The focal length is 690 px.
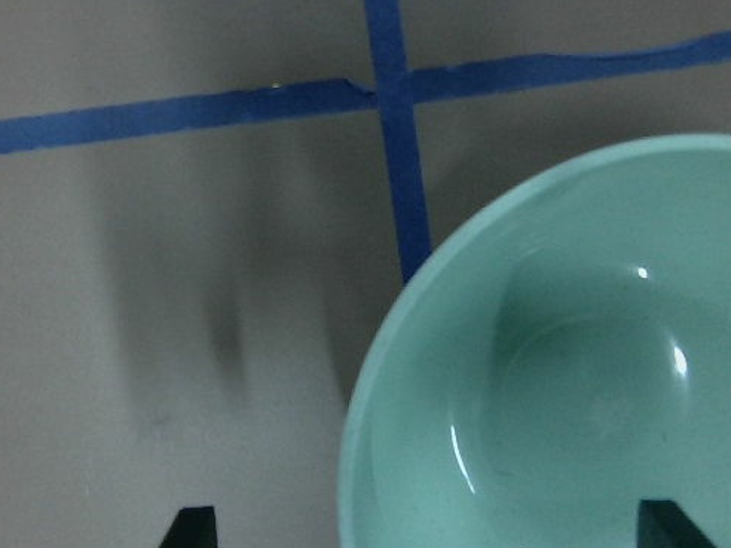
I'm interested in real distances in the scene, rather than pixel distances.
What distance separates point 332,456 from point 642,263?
108 millimetres

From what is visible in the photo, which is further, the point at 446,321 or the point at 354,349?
the point at 354,349

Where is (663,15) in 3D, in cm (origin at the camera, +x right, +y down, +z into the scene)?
(8.7, -7.6, 20.1)

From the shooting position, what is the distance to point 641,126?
205 mm

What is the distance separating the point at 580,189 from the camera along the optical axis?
16.4 cm

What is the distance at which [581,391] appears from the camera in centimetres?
20.2

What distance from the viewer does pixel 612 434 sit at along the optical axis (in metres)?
0.20

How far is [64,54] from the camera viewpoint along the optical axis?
194 mm

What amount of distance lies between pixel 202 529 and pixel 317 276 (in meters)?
0.09

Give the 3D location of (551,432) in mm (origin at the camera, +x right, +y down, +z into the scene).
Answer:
(55, 47, 203)

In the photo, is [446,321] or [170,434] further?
[170,434]

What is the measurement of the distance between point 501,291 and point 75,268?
0.12 meters

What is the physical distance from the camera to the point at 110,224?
0.657 ft

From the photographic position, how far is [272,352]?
0.21 m

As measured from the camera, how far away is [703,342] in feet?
0.65

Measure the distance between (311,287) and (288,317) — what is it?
0.01 m

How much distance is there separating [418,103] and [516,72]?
3.0 cm

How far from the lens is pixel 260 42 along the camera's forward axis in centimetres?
19.6

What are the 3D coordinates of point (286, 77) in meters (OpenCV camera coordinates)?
(-0.023, -0.056, 0.198)
